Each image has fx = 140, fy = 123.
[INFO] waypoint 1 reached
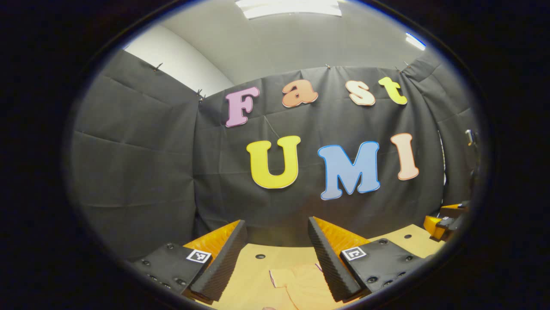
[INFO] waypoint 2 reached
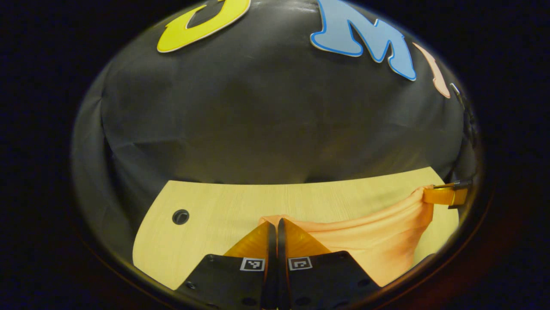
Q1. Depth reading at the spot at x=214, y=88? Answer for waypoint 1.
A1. 234.5 cm.

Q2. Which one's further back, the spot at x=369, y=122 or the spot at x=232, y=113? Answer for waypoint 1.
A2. The spot at x=232, y=113.

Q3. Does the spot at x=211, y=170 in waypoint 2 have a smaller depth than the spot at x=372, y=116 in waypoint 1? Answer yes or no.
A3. Yes.

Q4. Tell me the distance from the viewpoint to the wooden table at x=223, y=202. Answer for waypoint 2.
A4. 31.7 cm.

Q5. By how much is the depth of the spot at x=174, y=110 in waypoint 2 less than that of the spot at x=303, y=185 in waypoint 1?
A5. 49.7 cm.

